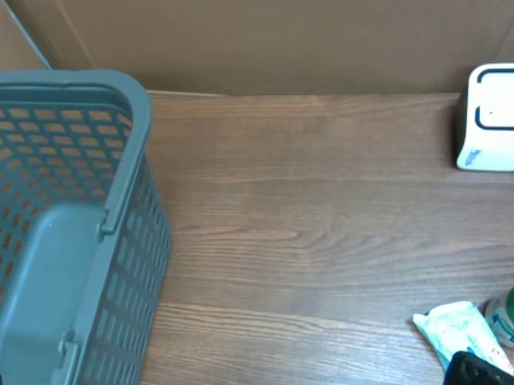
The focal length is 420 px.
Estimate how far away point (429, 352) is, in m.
0.50
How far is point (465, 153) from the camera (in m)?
0.56
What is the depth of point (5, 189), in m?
0.59
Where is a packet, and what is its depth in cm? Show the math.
Position in the image: (452, 325)
Opposite edges: (441, 359), (489, 327)
Span in the image = sqrt((489 - 441)**2 + (359 - 327)**2) = 58 px
Actual span ~ 6.5 cm
Depth = focal length * actual span / span in the image = 420 * 6.5 / 58 = 47.1 cm
